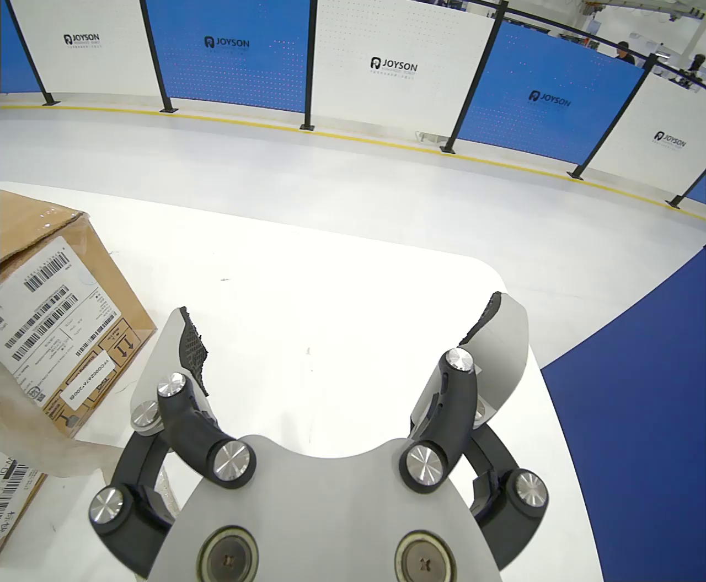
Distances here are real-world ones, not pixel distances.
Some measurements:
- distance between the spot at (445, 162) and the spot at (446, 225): 42 in
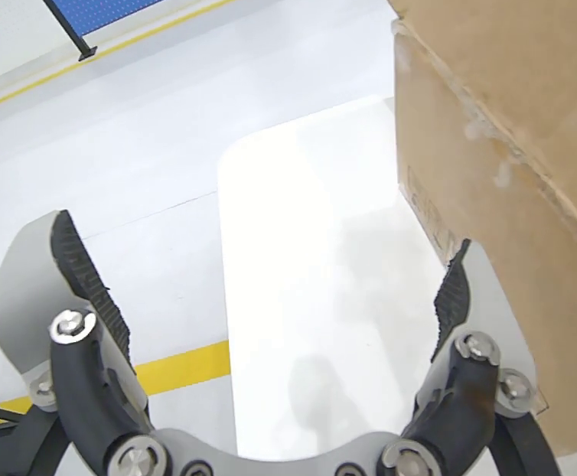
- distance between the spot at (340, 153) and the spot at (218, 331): 31 in
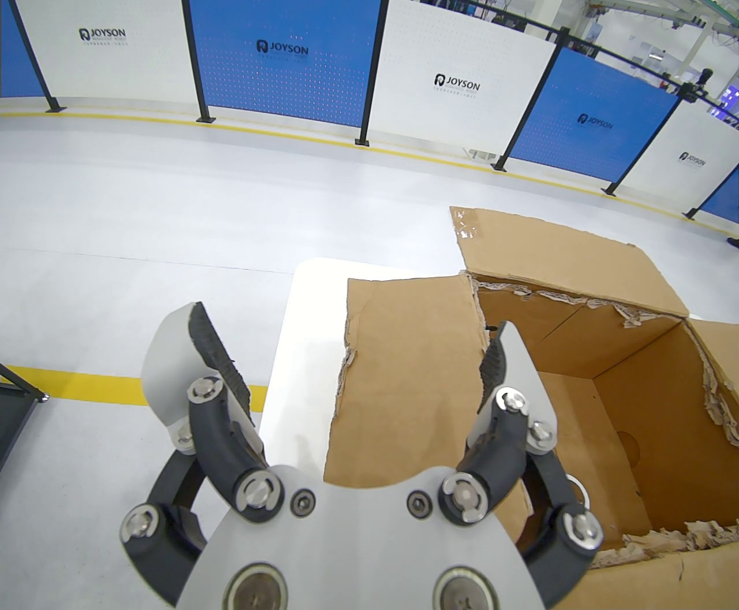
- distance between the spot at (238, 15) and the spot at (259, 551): 117 in
